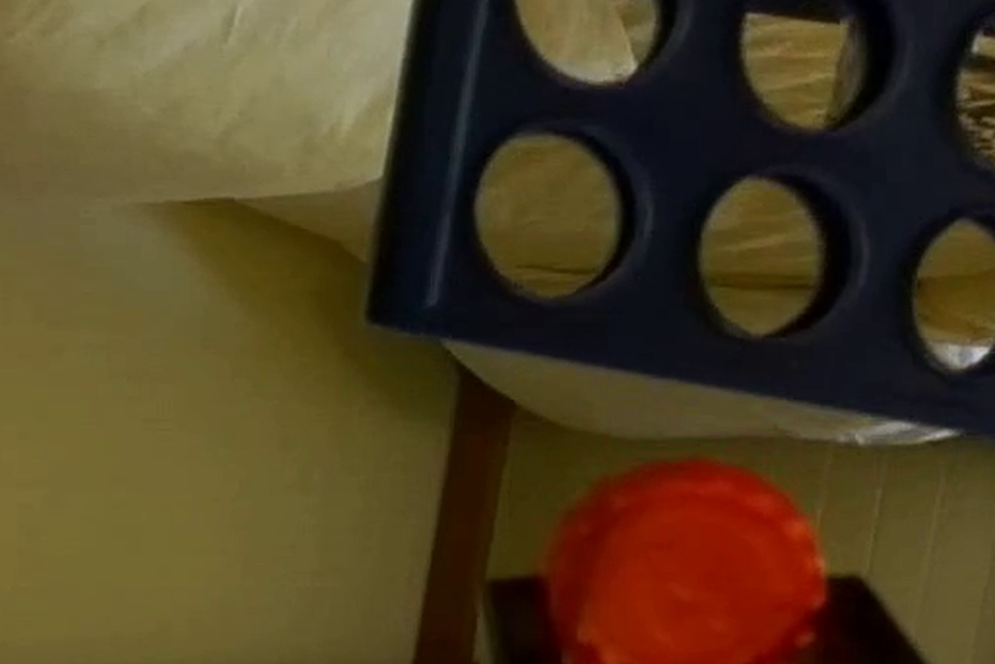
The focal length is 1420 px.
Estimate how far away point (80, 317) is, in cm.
166.3
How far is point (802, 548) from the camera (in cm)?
15.8
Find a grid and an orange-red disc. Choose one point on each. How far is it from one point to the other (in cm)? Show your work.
Grid: at (897, 175), depth ~ 21.7 cm
Orange-red disc: at (685, 575), depth ~ 15.8 cm
Gap across the image ~ 7.2 cm
Depth gap = 21.7 - 15.8 = 5.9 cm
Total distance = sqrt(gap across the image**2 + depth gap**2) = sqrt(7.2**2 + 5.9**2) = 9.3 cm
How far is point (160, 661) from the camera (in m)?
1.779
